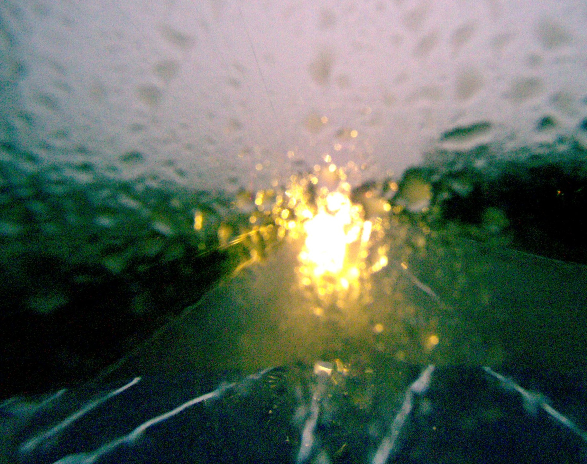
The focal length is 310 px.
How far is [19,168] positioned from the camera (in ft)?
37.8

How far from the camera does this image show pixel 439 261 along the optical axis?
27.7ft

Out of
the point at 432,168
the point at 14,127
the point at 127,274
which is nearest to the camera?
the point at 127,274

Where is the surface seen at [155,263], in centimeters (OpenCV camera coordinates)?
(-265, 59, 656)

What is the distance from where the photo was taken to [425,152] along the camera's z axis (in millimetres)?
30534

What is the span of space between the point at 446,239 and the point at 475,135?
23002mm

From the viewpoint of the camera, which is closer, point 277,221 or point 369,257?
point 369,257

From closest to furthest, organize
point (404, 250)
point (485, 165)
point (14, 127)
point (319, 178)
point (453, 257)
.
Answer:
point (453, 257)
point (404, 250)
point (14, 127)
point (485, 165)
point (319, 178)

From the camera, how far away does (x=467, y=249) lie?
32.9 feet

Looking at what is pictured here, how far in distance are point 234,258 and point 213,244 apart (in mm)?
1325

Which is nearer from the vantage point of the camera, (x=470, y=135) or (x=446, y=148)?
(x=470, y=135)

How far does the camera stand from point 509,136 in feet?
74.9

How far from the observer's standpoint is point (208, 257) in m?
8.31

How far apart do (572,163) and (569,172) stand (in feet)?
1.57

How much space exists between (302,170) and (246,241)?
66010 mm

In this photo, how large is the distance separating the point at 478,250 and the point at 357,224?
47.6ft

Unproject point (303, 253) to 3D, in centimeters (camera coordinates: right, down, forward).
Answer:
(44, 74, 1110)

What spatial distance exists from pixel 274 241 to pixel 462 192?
59.8 feet

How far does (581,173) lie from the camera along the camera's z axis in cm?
1220

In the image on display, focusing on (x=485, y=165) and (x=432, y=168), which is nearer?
(x=485, y=165)

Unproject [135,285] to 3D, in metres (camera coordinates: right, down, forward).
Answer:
(-2.39, 0.80, 5.23)

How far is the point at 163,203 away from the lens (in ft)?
22.0

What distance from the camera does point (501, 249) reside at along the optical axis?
9832 mm
